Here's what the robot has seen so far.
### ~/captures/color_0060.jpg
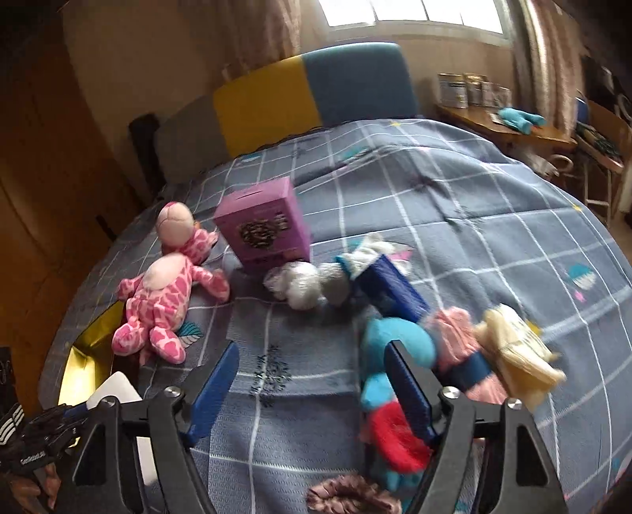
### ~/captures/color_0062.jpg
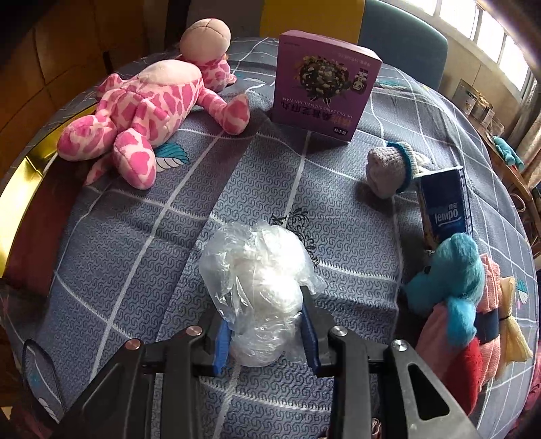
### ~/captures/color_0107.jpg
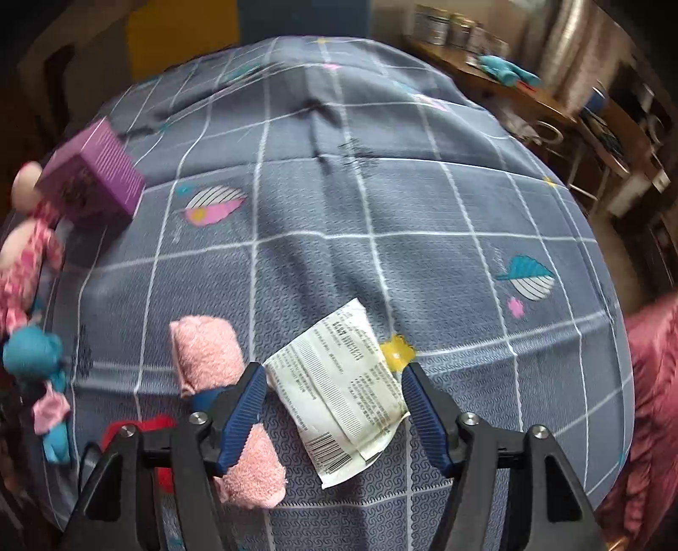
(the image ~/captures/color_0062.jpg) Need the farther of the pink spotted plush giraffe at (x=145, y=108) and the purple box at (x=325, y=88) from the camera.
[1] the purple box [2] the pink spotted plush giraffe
1

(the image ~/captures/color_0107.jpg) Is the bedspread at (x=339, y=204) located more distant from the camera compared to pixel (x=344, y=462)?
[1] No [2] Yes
2

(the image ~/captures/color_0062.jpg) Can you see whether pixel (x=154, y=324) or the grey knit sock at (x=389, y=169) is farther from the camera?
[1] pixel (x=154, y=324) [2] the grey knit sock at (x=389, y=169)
2

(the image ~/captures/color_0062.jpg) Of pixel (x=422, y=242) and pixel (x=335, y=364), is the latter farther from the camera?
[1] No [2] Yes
1

